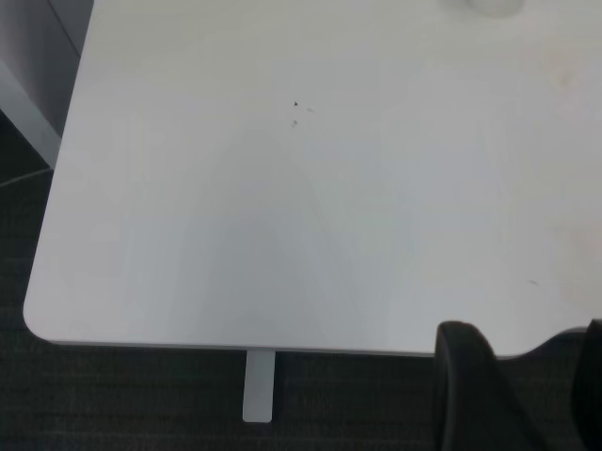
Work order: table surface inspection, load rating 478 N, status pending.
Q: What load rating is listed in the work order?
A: 478 N
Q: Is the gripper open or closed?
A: It looks open
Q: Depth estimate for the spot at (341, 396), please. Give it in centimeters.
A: 129.8 cm
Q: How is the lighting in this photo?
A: The lighting is soft and fairly even, with a gentle sheen on the pale surface.
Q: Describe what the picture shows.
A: A mostly bare white tabletop with a few small marks is seen from above, over a dark striped floor, with black gripper fingers at the lower right.
